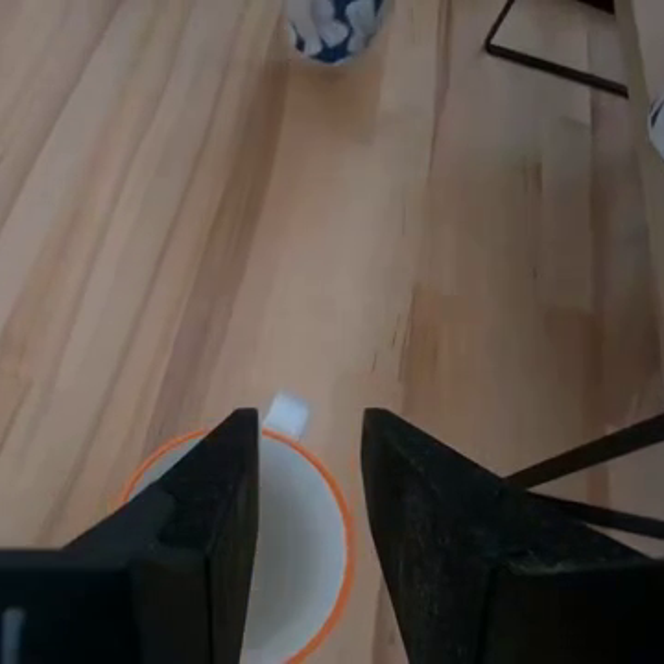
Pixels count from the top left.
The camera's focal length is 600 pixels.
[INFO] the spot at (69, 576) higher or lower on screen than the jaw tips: Lower.
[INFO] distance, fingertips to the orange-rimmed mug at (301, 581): 12.3 cm.
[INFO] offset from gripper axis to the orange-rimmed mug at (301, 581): 0.2 cm to the right, then 9.8 cm down.
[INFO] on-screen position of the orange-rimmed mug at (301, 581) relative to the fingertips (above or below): Below.
